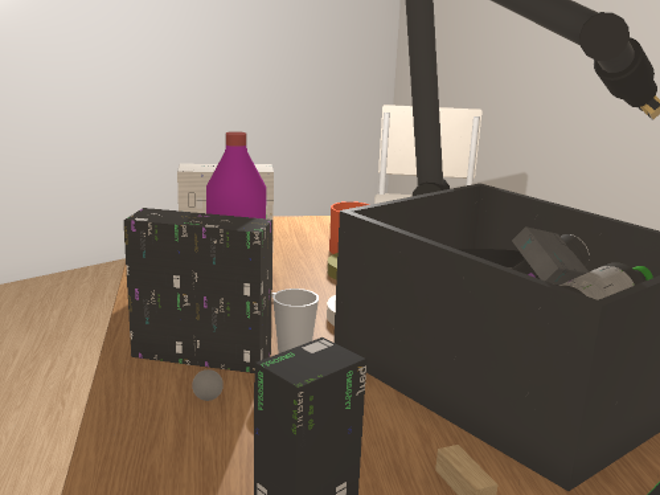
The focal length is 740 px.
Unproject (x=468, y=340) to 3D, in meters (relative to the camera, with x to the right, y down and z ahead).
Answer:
(0.165, 0.111, 0.880)

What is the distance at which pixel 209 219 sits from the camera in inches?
39.69

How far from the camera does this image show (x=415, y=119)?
1409mm

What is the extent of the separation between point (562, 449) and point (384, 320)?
0.287m

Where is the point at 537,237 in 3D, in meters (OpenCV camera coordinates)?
(0.265, -0.012, 0.949)

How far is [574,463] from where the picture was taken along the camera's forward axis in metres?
0.797

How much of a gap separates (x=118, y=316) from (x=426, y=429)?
548 mm

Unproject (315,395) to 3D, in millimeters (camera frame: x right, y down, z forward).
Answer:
(-13, 135, 672)

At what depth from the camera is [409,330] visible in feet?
3.140

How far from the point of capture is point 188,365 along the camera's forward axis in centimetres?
104.0

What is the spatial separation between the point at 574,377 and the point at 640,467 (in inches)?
6.96

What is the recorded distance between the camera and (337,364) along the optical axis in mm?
698

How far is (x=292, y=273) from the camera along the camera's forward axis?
4.601ft

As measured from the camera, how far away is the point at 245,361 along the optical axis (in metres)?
1.023

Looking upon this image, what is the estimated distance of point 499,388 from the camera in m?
0.857
